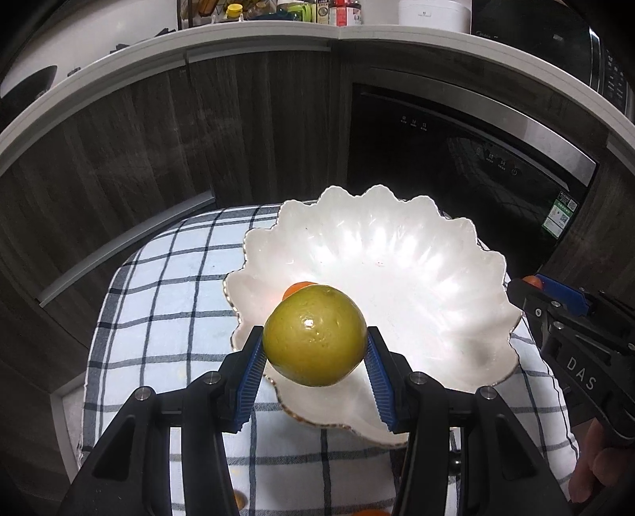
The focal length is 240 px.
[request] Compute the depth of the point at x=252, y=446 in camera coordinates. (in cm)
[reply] 16.6
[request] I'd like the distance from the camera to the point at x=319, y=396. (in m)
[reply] 0.177
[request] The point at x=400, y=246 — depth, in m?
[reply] 0.299
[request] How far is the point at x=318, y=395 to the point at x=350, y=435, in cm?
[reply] 5.0
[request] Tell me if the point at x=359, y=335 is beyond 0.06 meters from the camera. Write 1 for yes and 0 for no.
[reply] 1
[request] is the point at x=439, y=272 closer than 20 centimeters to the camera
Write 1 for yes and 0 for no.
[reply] 0
